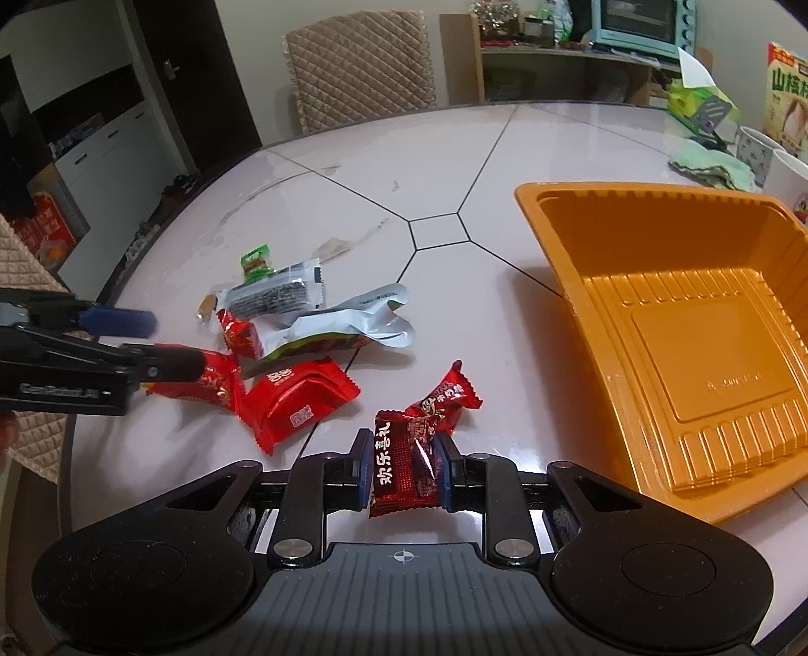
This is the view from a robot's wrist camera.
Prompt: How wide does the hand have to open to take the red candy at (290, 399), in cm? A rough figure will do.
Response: 4 cm wide.

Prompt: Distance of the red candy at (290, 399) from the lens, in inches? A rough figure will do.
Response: The depth is 8 in.

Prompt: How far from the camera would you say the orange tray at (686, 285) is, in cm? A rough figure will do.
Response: Maybe 23 cm.

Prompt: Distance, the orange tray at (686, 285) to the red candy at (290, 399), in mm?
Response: They're about 291 mm apart.

